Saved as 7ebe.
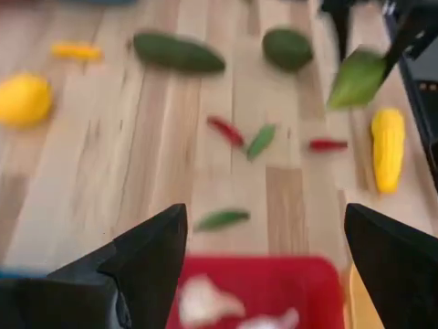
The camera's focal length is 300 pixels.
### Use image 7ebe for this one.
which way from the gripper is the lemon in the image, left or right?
left

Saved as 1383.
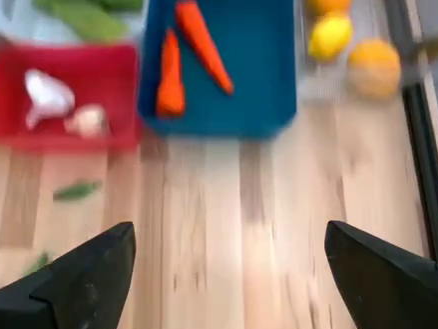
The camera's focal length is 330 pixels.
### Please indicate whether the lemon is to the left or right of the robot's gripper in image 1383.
right

